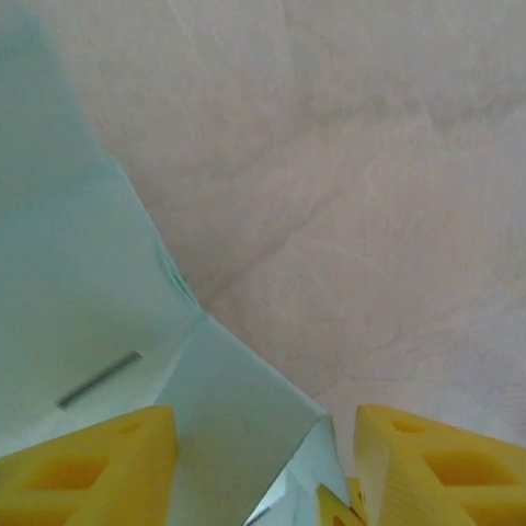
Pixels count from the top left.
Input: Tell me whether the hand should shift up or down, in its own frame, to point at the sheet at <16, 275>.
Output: up
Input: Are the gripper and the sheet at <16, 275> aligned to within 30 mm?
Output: no
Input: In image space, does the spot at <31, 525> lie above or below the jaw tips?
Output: below
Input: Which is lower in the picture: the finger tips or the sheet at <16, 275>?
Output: the finger tips
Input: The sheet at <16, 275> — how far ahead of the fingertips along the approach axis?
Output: 20 mm
